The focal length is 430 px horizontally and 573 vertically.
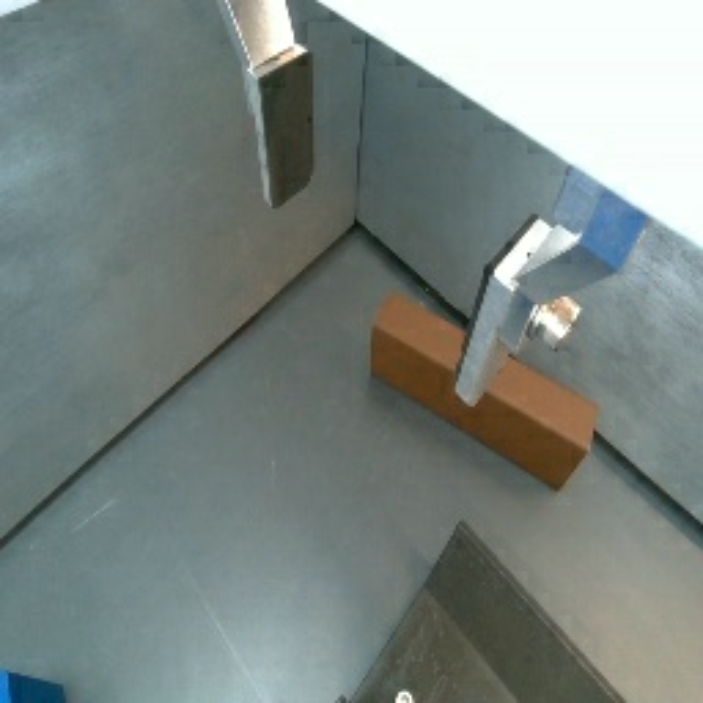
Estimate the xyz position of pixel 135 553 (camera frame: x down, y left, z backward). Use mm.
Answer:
(98, 137, -281)

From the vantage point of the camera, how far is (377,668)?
24.5 centimetres

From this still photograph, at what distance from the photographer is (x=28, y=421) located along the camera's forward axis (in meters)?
0.284

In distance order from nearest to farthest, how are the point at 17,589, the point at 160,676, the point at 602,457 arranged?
the point at 160,676 < the point at 17,589 < the point at 602,457

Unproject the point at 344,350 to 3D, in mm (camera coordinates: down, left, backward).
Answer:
(-3, -1, -352)

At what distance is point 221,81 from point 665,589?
16.06 inches

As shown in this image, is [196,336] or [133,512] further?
[196,336]

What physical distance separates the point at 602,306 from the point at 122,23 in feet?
1.216

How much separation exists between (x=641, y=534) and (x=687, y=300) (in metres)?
0.120

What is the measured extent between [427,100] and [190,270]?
0.226 metres

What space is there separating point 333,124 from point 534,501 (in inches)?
11.23

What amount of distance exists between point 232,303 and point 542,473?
0.825ft

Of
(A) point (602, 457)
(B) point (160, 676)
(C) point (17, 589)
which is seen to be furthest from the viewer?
(A) point (602, 457)

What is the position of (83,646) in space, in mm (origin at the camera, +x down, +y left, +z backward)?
(133, 157, -257)

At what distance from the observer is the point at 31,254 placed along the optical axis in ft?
0.915

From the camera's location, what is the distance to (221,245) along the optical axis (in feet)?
1.121

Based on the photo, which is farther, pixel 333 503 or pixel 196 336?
pixel 196 336

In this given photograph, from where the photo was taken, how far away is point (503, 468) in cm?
30.5

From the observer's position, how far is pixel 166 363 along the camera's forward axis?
326 millimetres

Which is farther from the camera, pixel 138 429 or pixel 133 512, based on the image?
pixel 138 429

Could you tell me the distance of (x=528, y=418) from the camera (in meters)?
0.272

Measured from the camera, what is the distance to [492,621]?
9.51 inches

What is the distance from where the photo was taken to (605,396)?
0.993 feet
